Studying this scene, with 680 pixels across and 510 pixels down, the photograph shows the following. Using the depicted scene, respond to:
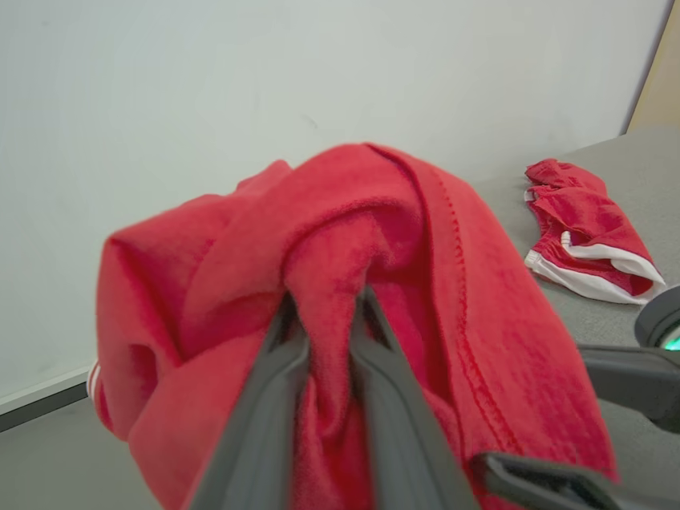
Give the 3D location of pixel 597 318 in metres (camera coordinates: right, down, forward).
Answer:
(0.285, 0.071, 0.440)

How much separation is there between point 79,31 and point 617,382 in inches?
25.62

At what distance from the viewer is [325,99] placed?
740 mm

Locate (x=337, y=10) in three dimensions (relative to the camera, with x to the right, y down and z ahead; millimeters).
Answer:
(-4, -421, 671)

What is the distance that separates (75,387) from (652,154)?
1.216m

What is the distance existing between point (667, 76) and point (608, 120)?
21.4cm

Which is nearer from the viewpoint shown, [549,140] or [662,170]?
[662,170]

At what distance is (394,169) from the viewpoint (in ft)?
0.347

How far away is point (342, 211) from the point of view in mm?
95

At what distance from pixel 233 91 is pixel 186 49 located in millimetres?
94

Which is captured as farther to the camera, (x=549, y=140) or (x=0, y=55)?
(x=549, y=140)

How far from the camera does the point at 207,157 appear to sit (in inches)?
25.92

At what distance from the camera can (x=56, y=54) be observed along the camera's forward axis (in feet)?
1.577

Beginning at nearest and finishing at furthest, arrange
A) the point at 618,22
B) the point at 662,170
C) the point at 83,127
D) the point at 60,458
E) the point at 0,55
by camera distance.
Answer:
the point at 0,55, the point at 83,127, the point at 60,458, the point at 662,170, the point at 618,22

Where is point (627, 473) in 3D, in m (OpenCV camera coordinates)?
(0.291, 0.221, 0.391)

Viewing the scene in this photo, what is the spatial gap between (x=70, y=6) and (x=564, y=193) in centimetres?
67.8

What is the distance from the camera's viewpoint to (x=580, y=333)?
435mm

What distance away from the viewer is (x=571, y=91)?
1190 mm

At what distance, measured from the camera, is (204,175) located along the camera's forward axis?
67.1 centimetres

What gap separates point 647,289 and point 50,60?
773 mm

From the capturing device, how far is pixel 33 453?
23.88 inches

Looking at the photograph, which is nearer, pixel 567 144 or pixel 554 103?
pixel 554 103

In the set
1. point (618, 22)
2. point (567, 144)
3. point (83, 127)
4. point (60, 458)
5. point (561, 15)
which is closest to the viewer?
point (83, 127)
